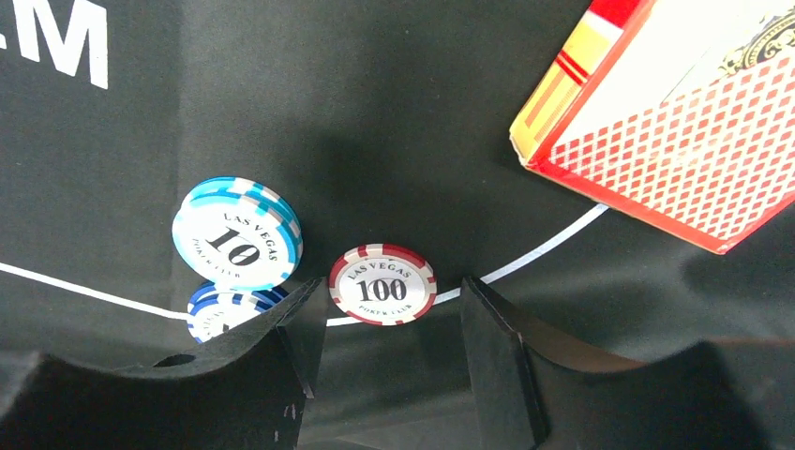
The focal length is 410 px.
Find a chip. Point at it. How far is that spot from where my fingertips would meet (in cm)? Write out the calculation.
Where the fingertips would meet: at (393, 281), depth ≈ 14.9 cm
Chip: at (382, 280), depth ≈ 14.7 cm
Ahead = object depth - fingertip depth = 14.7 - 14.9 = -0.2 cm
Right of the fingertips ≈ -0.4 cm
Down from the fingertips ≈ 0.0 cm
Distance = √(ahead² + right² + down²) = √((-0.2)² + (-0.4)² + 0.0²) = 0.4 cm
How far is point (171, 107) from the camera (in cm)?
11.4
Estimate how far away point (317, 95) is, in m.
0.110
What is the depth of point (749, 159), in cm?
9.2
